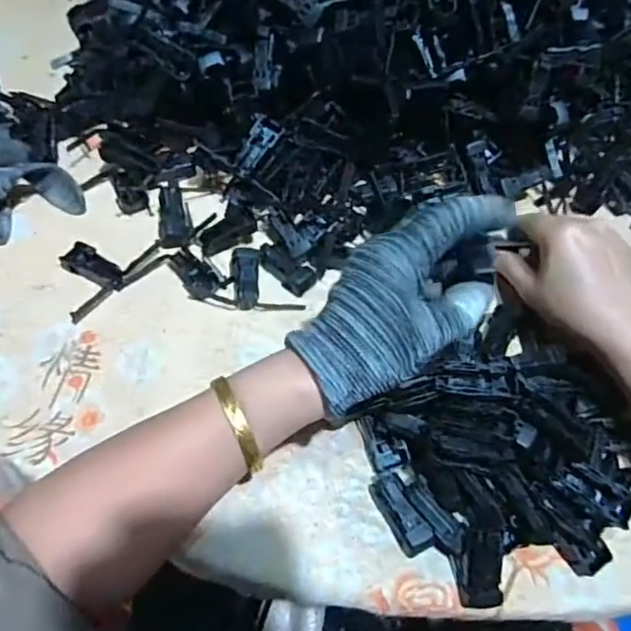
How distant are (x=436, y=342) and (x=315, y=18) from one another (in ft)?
0.874

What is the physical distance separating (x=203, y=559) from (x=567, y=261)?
0.294 meters

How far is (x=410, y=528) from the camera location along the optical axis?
32.3cm

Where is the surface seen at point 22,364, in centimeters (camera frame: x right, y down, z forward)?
(-19.5, 3.2, 37.2)

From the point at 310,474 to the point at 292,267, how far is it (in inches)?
6.05

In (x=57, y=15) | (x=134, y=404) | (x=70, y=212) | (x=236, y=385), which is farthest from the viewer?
(x=57, y=15)

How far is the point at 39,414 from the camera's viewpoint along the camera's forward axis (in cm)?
35.3

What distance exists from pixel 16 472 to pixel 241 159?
26.5cm

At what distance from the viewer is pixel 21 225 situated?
1.409 feet

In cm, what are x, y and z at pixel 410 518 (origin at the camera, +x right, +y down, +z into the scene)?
(5.5, 11.8, 32.5)

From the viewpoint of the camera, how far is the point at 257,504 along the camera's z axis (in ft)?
1.094

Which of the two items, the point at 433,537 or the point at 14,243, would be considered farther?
the point at 14,243

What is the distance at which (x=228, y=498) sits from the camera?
333mm

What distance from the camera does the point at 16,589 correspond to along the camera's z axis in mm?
245

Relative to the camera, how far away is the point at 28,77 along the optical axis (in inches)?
21.01

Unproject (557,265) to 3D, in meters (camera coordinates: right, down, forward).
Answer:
(0.163, -0.034, 0.377)

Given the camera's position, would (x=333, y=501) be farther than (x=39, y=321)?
No

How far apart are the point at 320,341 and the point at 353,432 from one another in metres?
0.107

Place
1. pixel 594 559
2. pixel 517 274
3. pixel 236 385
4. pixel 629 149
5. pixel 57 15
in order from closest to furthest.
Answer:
pixel 236 385 → pixel 594 559 → pixel 517 274 → pixel 629 149 → pixel 57 15

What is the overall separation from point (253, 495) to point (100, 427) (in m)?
0.107

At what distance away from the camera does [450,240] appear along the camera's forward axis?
28.3cm

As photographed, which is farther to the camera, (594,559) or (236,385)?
(594,559)

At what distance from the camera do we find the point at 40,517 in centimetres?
26.9
